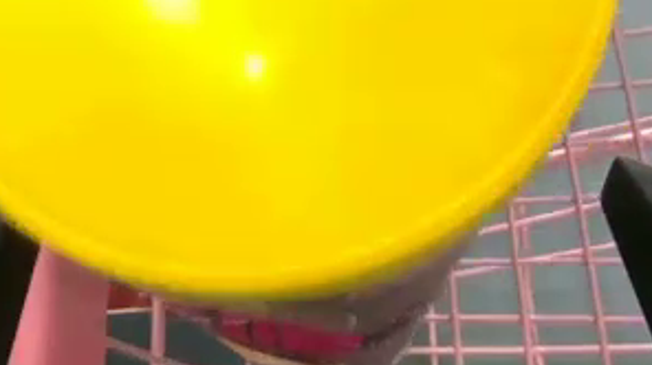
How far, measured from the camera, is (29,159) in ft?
0.19

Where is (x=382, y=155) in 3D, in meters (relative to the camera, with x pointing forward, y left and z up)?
(0.061, -0.004, 0.002)

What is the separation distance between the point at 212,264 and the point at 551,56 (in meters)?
0.03

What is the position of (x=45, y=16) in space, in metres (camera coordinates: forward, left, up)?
(0.063, 0.025, 0.015)

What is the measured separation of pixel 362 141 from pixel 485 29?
0.049ft

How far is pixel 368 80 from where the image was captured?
0.208 ft

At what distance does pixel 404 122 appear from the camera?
0.06 meters

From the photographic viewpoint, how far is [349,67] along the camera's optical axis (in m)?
0.06

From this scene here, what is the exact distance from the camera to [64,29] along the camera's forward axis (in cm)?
6.3

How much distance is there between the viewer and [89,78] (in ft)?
0.20

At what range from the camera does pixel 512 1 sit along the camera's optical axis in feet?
0.21

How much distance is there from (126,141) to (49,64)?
0.01m

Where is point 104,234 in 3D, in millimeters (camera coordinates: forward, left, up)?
(56, 18, -4)

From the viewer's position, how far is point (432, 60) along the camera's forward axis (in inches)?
2.51

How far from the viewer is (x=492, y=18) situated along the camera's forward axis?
0.07m
